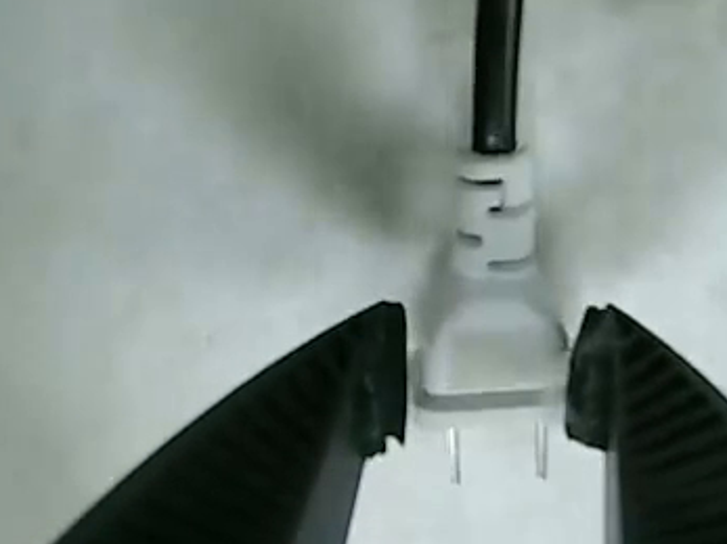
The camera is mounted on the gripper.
Say how far the white two-prong plug seen at (493,331) is from the white worktop seen at (30,32). A rough figure will do.
7 centimetres
Tell me how far into the scene the white two-prong plug seen at (493,331) sits, measured from the camera. A rough figure will do.
12 centimetres
Not the pixel distance, the real one: how far is point (13,245) from point (505,231)? A rough figure will do.
7 centimetres
Looking at this photo, what's the depth of point (505,231)? A rough figure will do.
12 centimetres
